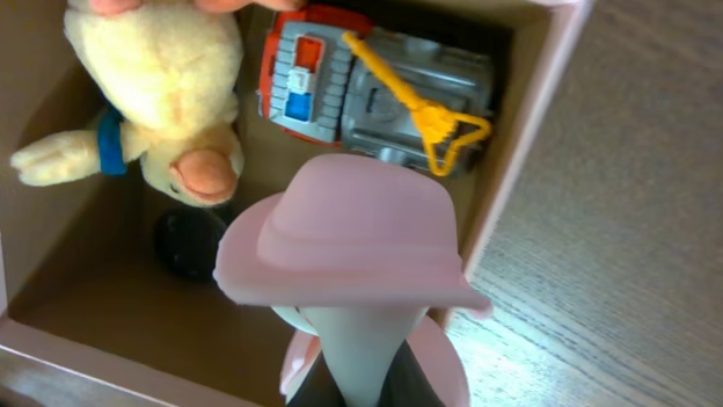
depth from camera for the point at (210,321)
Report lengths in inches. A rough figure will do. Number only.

8

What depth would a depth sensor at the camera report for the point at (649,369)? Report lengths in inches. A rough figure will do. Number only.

9

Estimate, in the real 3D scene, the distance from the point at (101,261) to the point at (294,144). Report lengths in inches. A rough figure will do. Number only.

5

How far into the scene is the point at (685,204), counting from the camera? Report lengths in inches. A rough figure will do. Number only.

8

